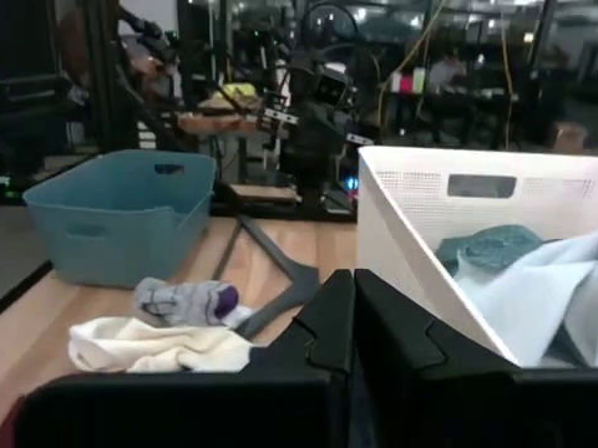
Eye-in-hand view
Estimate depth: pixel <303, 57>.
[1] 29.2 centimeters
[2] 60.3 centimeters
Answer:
[2]
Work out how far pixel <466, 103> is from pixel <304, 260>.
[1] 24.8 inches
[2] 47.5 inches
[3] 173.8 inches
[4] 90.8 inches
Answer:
[3]
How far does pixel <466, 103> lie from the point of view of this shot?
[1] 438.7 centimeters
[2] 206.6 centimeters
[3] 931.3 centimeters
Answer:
[1]
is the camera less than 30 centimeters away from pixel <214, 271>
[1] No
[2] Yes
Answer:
[1]
